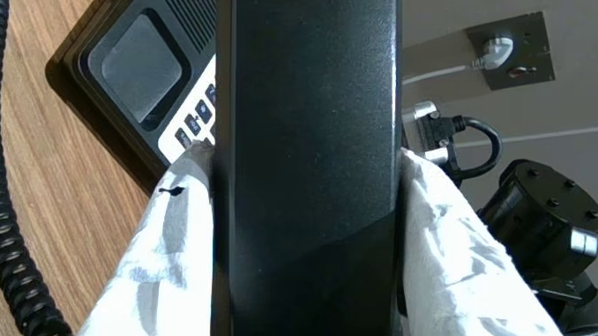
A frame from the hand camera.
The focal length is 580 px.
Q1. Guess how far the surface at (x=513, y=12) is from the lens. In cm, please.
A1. About 70.4cm

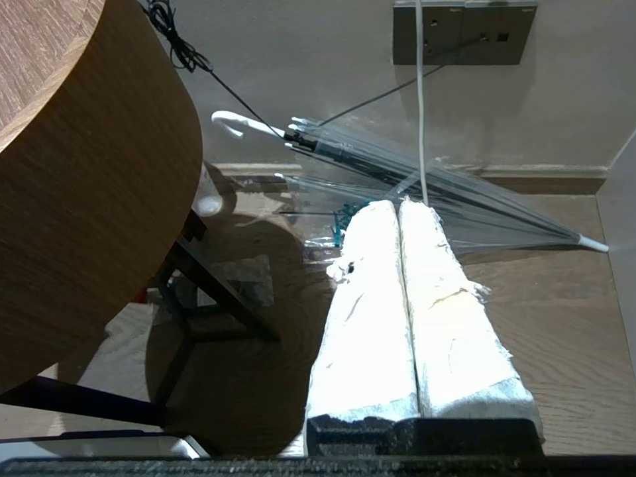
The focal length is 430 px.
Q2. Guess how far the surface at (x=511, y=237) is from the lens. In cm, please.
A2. About 75.8cm

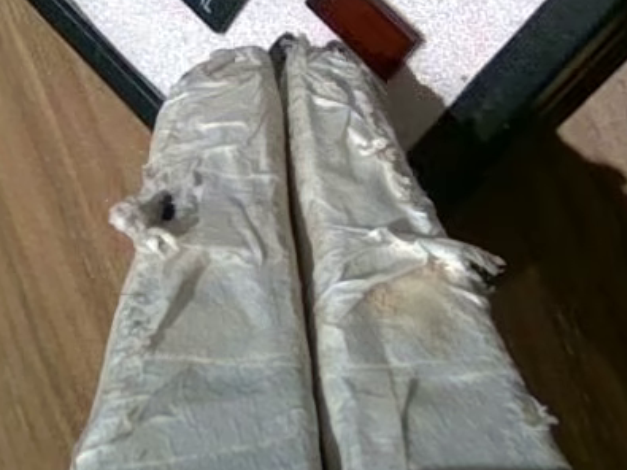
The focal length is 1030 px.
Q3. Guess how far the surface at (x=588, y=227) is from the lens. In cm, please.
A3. About 16.5cm

